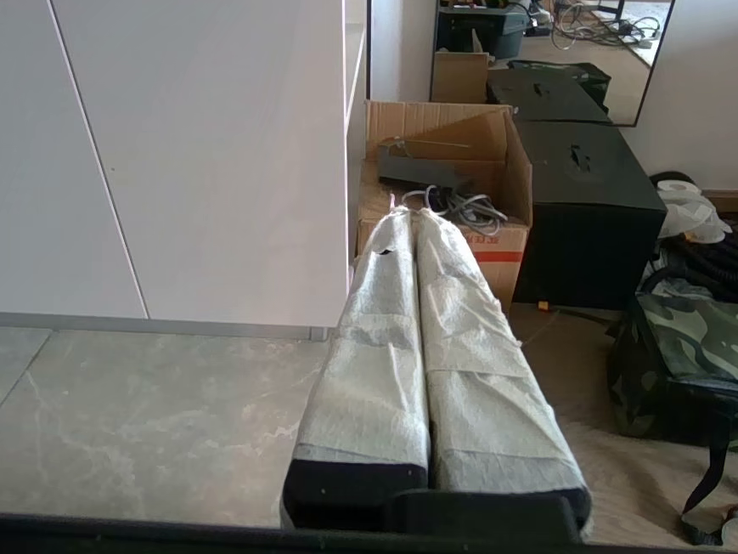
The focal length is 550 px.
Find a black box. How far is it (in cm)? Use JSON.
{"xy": [599, 208], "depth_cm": 100.7}
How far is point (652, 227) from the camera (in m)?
1.016
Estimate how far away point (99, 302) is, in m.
0.957
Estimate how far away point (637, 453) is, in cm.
88.8
